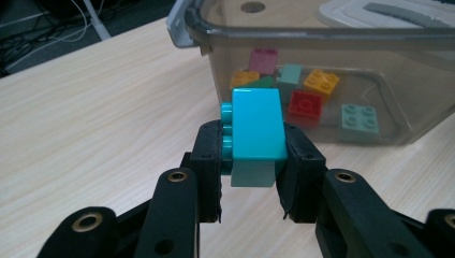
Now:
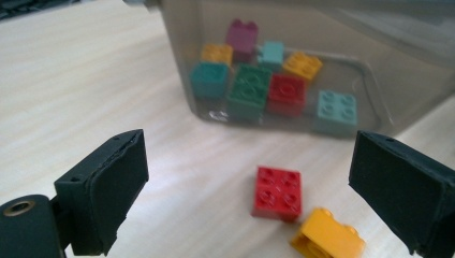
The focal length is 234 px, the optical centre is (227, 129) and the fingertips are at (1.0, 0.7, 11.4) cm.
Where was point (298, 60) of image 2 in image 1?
[317, 78]
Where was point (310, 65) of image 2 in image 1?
[328, 81]
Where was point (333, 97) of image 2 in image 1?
[354, 109]
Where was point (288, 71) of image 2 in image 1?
[308, 88]
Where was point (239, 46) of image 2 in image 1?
[263, 70]
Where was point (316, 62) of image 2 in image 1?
[333, 78]
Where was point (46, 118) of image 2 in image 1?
[102, 145]
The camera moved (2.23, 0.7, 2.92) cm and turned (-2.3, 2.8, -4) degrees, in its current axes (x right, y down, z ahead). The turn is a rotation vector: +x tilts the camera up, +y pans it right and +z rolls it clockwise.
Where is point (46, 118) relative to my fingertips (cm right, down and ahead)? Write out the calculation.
In image 1: (102, 145)
Lens distortion: small
With the camera's turn undone = (102, 145) rotated by (2.3, -2.8, 4) degrees = (87, 127)
Shift in x = 87 - 46 = 41 px
Pixels from centre = 87 - 227 = -140 px
Depth = (focal length · move right - pixels from centre · move ahead) / shift = (234 · 2.23 - (-140) · 2.92) / 41 = (521.82 - (-408.8)) / 41 = 930.62 / 41 = 22.7 cm
Right of the camera ≈ -17.8 cm
Down from the camera ≈ -1.0 cm
From the fingertips = (right, down, depth) - fingertips = (-17.8, -1.0, 22.7) - (1.0, 0.7, 11.4) = (-18.8, -1.7, 11.3) cm
Would closing now pinch that exact spot? no
